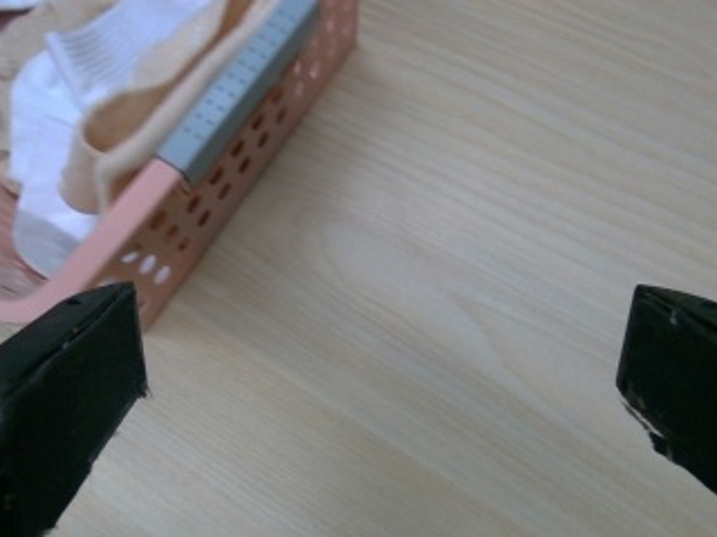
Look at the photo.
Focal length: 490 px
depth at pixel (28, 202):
21.4cm.
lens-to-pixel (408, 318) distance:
21.7cm.
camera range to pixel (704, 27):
26.2cm.
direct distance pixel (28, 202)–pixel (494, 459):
23.2cm.
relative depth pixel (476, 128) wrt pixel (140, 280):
6.1cm.
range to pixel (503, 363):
21.1cm.
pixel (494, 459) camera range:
20.0cm.
